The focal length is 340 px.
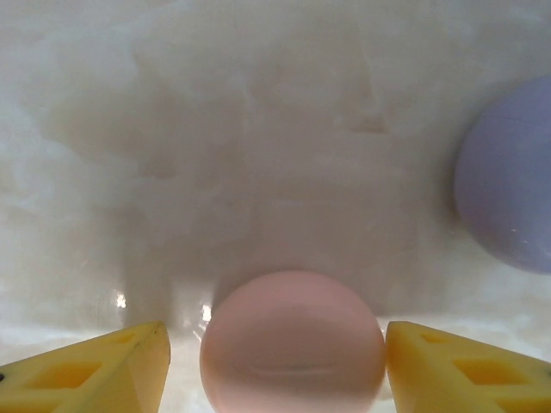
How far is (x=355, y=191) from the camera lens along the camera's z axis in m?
0.092

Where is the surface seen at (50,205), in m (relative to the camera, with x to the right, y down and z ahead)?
(-0.060, -0.001, 0.090)

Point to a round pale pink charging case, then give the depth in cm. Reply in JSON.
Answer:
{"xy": [294, 344], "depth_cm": 8.1}

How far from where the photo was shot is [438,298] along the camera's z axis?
102 millimetres

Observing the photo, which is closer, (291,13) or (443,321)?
(291,13)

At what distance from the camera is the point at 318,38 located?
3.24 inches

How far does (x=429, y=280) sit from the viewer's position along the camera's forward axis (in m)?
0.100

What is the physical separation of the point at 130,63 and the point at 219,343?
0.072 m

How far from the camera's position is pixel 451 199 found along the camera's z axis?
0.094m

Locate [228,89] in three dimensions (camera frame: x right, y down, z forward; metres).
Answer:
(-0.012, -0.030, 0.084)

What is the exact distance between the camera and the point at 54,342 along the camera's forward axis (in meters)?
0.100

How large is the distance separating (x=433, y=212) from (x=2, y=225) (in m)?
0.118

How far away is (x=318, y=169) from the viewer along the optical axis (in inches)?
3.56

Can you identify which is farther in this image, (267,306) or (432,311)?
(432,311)

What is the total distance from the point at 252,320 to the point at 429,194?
58 mm

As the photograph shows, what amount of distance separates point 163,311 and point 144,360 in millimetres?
21

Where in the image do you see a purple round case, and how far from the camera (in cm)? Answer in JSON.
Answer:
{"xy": [509, 172], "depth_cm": 7.4}

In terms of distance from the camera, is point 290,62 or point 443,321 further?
point 443,321

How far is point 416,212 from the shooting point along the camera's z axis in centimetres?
9.5
